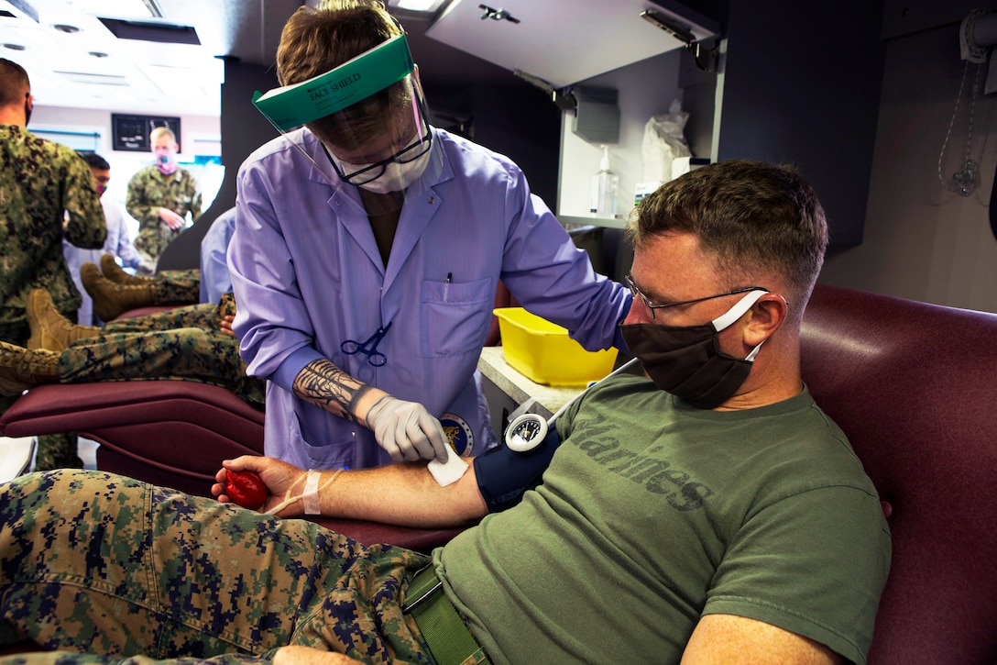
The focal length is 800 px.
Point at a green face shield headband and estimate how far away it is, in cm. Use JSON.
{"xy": [336, 85], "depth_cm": 103.2}
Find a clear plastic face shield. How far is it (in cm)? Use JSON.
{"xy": [363, 127], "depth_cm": 112.4}
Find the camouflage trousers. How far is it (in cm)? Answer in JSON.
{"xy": [165, 351], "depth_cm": 197.8}
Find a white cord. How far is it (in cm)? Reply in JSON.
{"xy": [968, 164], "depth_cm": 147.5}
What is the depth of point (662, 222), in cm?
105.3
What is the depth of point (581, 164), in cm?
242.3
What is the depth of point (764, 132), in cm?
155.8
